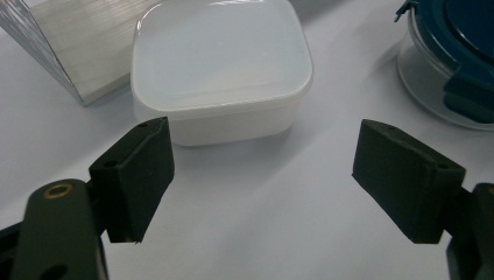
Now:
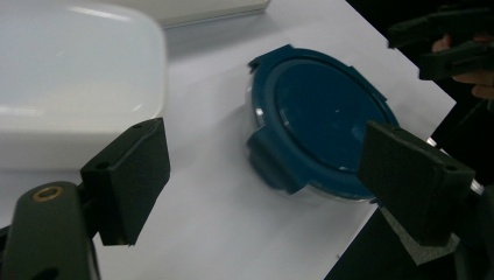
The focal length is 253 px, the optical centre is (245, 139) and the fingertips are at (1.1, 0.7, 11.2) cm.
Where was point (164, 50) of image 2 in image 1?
[297, 19]
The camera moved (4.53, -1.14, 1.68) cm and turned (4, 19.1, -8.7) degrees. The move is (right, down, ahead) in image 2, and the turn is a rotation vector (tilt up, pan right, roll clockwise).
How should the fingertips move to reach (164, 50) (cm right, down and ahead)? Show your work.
Same point in image 1: (297, 19)
Lens distortion: small
Corrected for the turn = (297, 19) rotated by (-4, -19.1, 8.7) degrees = (227, 45)
Shift in x = 227 - 164 = 63 px
Pixels from centre = 227 - 245 = -18 px
Depth = (focal length × move right - pixels from centre × move ahead) / shift = (253 × 4.53 - (-18) × 1.68) / 63 = (1146.09 - (-30.24)) / 63 = 1176.33 / 63 = 18.7 cm
Right of the camera = (x - centre x) × depth / focal length = (164 - 245) × 18.7 / 253 = -6.0 cm
Down from the camera = (y - centre y) × depth / focal length = (50 - 139) × 18.7 / 253 = -6.6 cm
Offset = (right, down, depth) - fingertips = (-6.0, -6.6, 18.7) - (1.1, 0.7, 11.2) = (-7.1, -7.3, 7.5) cm
Between the fingers? no
